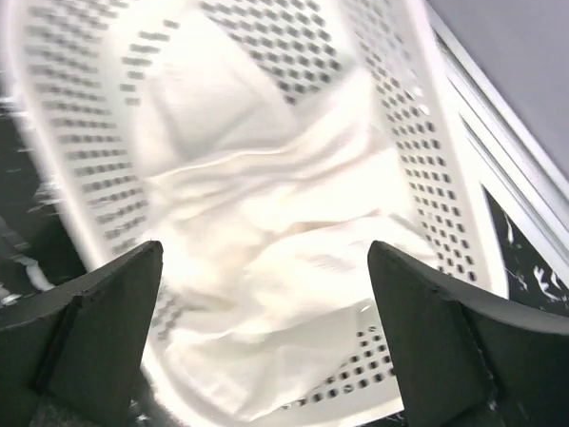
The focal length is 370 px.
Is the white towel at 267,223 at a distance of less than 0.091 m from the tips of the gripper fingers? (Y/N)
N.
